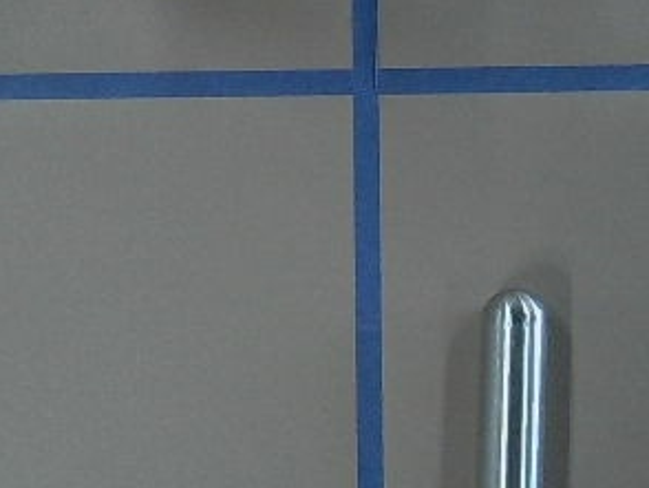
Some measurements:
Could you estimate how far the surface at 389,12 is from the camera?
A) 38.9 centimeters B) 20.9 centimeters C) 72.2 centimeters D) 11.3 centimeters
A
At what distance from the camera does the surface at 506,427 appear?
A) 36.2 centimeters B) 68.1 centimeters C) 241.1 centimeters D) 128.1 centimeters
A
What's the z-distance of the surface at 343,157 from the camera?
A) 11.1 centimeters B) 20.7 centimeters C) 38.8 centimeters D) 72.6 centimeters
C
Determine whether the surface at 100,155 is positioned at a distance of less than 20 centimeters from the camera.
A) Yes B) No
B
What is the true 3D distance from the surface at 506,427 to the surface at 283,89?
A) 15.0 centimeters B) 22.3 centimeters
A
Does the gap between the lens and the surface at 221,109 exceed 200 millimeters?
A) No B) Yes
B
